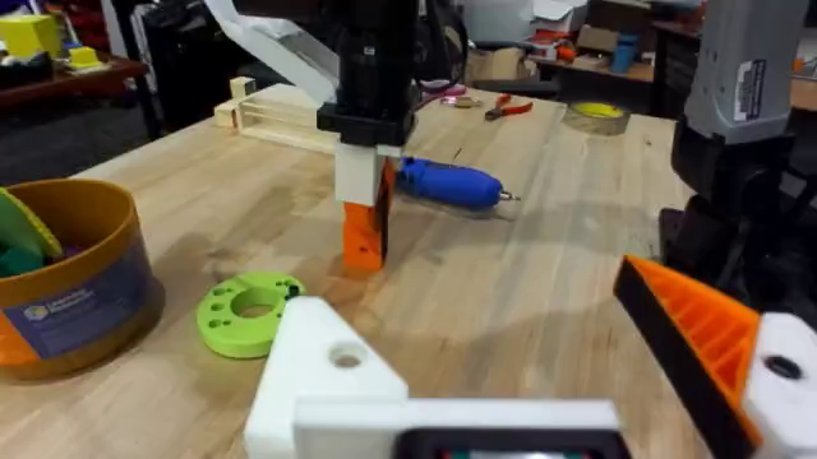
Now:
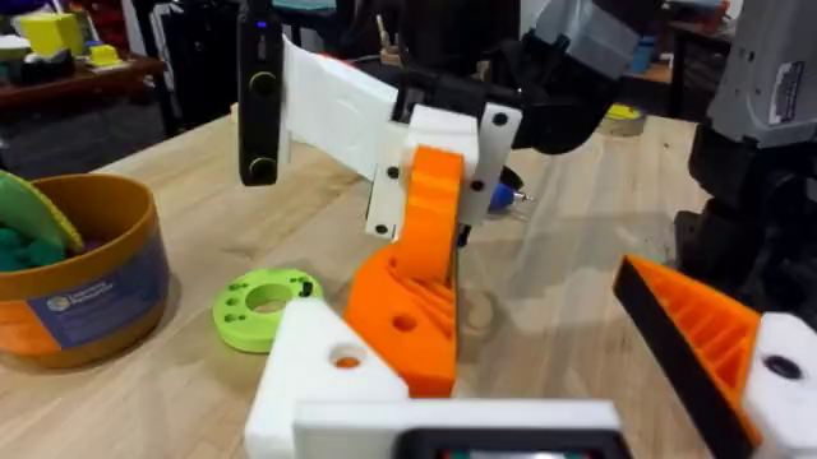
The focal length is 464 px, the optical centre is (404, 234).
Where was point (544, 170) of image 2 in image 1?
[530, 168]
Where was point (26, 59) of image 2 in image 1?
[3, 61]
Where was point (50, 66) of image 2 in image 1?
[27, 69]
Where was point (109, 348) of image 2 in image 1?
[90, 357]
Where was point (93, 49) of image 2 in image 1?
[73, 51]
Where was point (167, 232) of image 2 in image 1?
[150, 237]
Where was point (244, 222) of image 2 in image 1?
[228, 225]
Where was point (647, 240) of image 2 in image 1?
[632, 237]
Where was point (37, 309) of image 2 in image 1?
[14, 318]
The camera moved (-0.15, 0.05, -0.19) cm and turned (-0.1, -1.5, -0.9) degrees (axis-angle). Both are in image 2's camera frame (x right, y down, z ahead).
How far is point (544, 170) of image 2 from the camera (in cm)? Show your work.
In image 1: (530, 168)
Lens distortion: small
With the camera's turn undone = (530, 168) rotated by (0.1, 1.5, 0.9) degrees = (544, 169)
Shift in y = 169 − 170 = -1 px, too small to triangulate
Depth ≈ 65.6 cm
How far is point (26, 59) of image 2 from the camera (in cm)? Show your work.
In image 1: (3, 61)
Lens distortion: small
With the camera's turn undone = (3, 61) rotated by (0.1, 1.5, 0.9) degrees = (26, 58)
Shift in y = 58 − 59 = -1 px, too small to triangulate
Depth ≈ 121.4 cm
